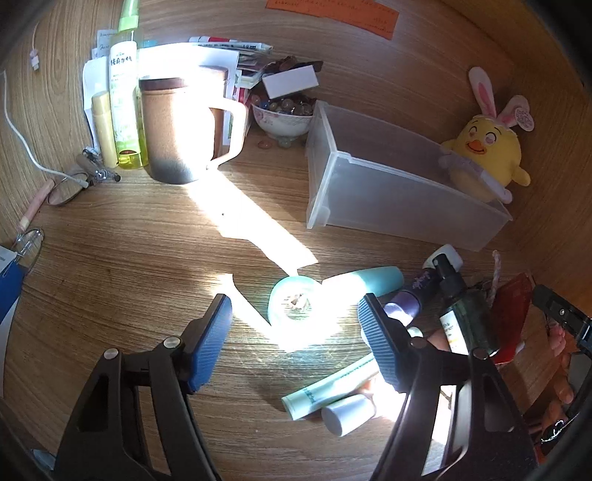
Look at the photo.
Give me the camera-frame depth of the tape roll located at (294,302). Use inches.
It's 6.0 inches away.

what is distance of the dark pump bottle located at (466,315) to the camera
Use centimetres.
12.3 centimetres from the camera.

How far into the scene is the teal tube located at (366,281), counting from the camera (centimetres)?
Approximately 16.3 centimetres.

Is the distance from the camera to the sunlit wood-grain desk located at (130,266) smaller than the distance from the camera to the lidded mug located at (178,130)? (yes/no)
yes

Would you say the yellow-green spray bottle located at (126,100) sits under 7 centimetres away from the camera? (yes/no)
no

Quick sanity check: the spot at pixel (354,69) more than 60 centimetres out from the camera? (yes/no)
no

